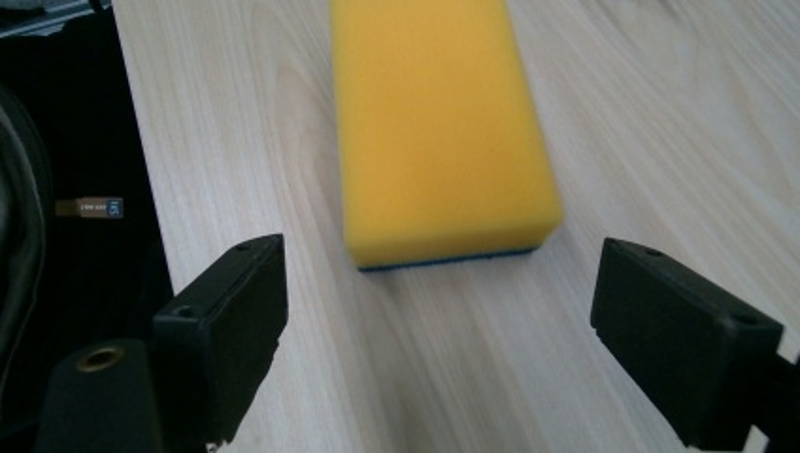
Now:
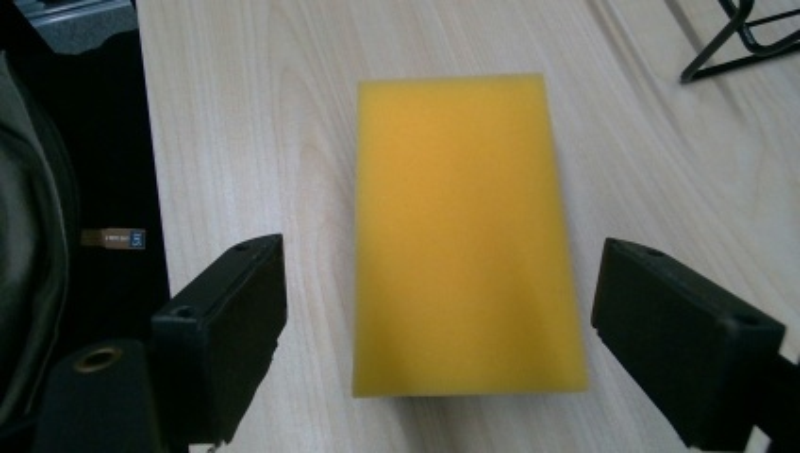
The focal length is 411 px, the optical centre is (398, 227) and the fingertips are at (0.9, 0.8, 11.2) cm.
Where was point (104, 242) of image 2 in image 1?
[80, 211]
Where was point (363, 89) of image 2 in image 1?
[332, 0]
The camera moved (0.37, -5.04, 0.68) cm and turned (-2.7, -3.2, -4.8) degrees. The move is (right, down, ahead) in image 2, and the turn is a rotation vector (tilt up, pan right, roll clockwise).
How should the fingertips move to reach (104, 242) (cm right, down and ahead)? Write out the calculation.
Match in image 1: (80, 211)
Lens distortion: small
Without the rotation = (80, 211) rotated by (2.7, 3.2, 4.8) degrees = (117, 168)
Shift in y = 168 - 242 = -74 px
Pixels from centre = 168 - 227 = -59 px
Depth = (focal length * move down - pixels from centre * move ahead) / shift = (411 * (-5.04) - (-59) * 0.68) / (-74) = (-2071.44 - (-40.12)) / (-74) = -2031.32 / (-74) = 27.5 cm
Right of the camera: about -19.9 cm
Down from the camera: about 1.0 cm
From the fingertips = (right, down, depth) - fingertips = (-19.9, 1.0, 27.5) - (0.9, 0.8, 11.2) = (-20.8, 0.2, 16.3) cm
Would closing now pinch that exact spot? no
